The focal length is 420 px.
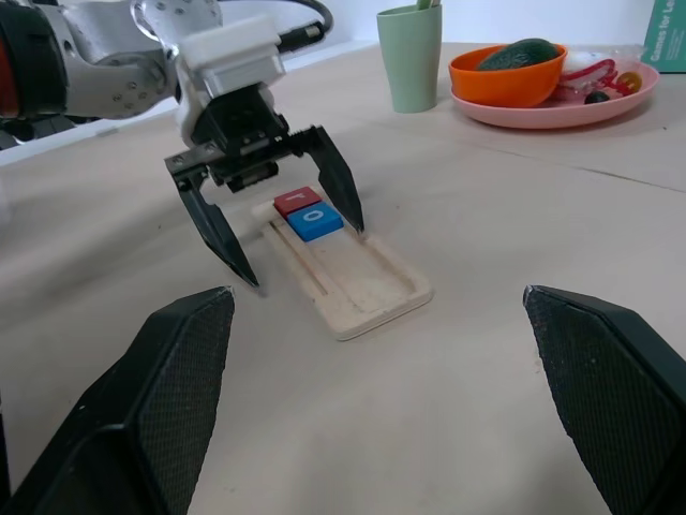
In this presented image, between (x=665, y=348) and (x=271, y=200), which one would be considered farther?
(x=271, y=200)

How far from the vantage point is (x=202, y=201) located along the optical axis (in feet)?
0.842

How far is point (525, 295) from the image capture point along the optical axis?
0.102 meters

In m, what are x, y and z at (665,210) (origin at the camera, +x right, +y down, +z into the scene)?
(0.187, -0.026, 0.240)

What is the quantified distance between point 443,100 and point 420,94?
1.50 inches

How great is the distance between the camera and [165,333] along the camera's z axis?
71 millimetres

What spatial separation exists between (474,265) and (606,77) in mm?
297

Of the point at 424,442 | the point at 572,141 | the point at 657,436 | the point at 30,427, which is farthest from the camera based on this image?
the point at 572,141

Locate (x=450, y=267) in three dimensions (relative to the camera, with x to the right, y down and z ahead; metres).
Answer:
(0.063, 0.007, 0.236)

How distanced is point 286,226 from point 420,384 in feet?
0.545

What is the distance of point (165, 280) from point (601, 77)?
1.393 feet

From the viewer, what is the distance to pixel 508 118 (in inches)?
14.72

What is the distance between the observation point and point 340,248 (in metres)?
0.274

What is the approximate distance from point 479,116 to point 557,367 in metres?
0.358

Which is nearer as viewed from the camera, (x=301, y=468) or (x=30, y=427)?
(x=301, y=468)

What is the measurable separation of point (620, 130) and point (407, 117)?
0.673 feet

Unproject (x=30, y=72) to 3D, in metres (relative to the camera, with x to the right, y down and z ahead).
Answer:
(-0.171, -0.102, 0.233)

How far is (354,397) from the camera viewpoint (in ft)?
0.595

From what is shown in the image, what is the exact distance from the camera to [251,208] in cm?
35.0

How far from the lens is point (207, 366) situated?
8.2 centimetres

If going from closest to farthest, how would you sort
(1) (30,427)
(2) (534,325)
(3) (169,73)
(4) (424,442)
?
(2) (534,325), (4) (424,442), (1) (30,427), (3) (169,73)

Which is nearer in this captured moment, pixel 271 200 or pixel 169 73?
pixel 169 73

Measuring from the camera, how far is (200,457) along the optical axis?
77mm
